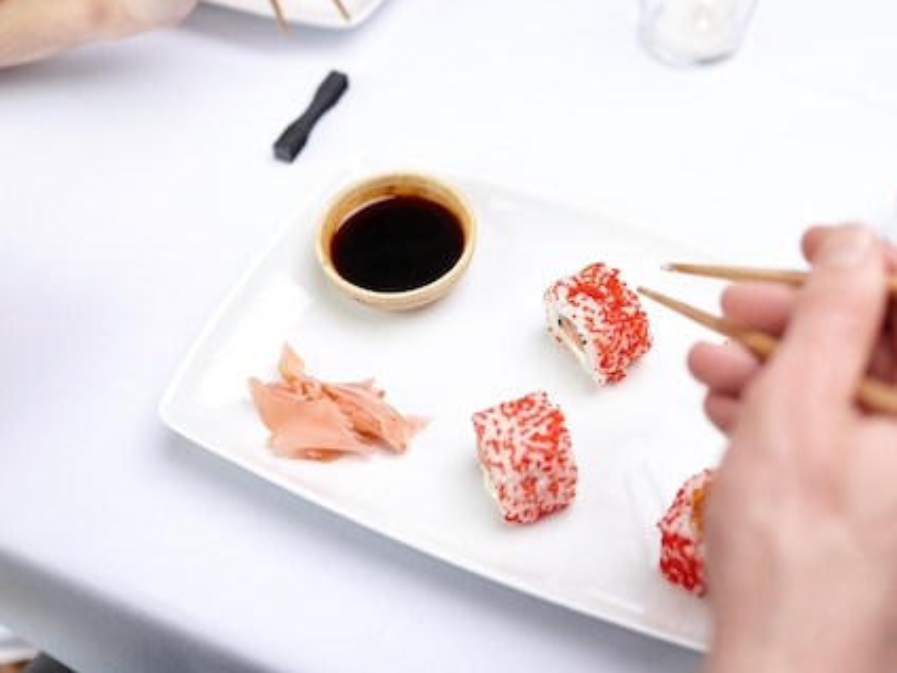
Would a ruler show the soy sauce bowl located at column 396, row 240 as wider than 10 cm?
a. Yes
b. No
b
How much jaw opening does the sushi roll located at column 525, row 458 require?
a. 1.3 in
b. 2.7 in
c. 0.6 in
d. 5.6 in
a
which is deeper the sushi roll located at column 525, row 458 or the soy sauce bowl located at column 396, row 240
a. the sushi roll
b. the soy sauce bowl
b
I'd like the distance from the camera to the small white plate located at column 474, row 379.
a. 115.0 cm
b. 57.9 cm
b
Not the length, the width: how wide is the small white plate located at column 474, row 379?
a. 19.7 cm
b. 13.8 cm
a
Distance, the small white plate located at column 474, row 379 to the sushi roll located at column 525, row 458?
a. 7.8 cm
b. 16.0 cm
a
